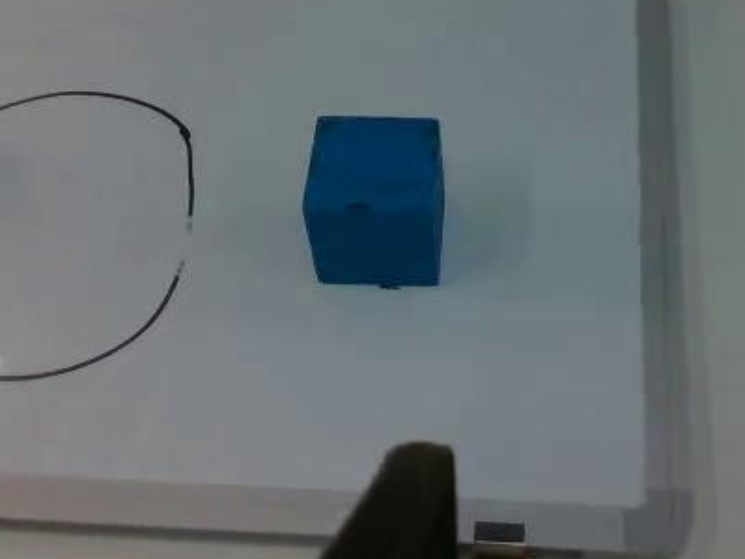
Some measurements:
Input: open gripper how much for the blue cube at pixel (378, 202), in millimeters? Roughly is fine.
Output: 53
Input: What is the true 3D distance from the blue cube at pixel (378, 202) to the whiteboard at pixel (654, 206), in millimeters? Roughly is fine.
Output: 131
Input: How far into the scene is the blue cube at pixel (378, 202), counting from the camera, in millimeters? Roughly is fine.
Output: 425
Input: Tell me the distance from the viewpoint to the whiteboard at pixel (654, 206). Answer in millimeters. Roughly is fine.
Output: 493
